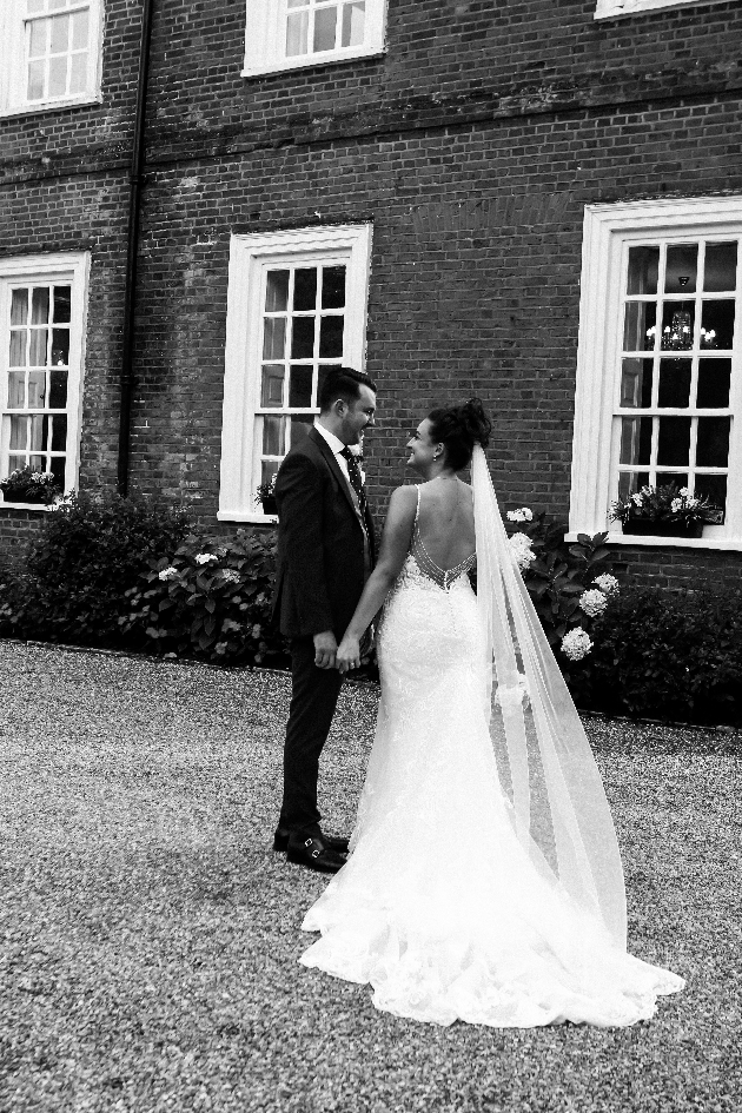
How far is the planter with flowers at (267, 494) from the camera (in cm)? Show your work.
Endpoints: (273, 473), (274, 514)
Actual size ~ 35.3 cm
Size in pixels = sqrt((274 - 273)**2 + (514 - 473)**2) = 41 px
Focal length ~ 1210 px
Distance = focal length * actual size / size in pixels = 1210 * 35.3 / 41 = 1041.8 cm
